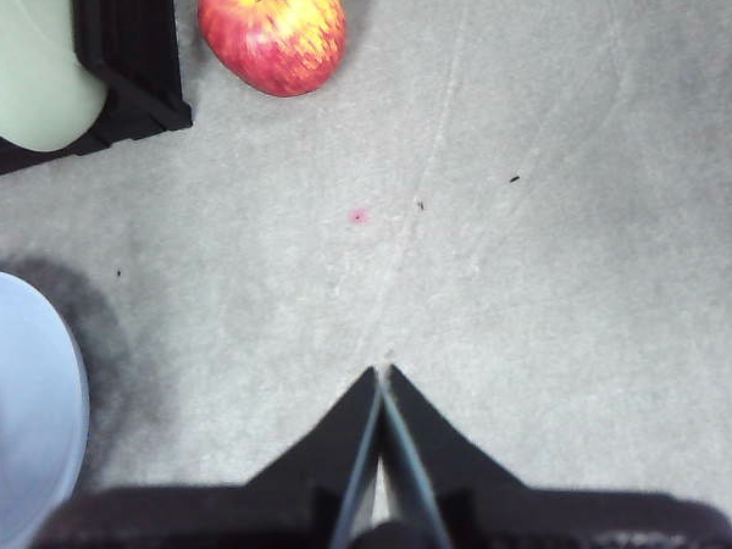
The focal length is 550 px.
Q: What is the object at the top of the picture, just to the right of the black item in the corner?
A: An apple
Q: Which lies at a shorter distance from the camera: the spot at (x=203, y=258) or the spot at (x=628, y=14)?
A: The spot at (x=628, y=14).
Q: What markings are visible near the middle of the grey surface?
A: There is a small pink spot with a dark centre, along with a few tiny dark specks.
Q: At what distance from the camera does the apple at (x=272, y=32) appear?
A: Approximately 278 mm.
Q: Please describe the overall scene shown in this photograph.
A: The photograph looks down on a grey surface from a camera mounted near a gripper, whose dark fingers meet at the bottom of the view. A red and yellow apple lies at the top, beside a black rack-like item holding a pale green rounded object. Part of a pale blue round object is visible at the left edge, and much of the surface is otherwise clear.
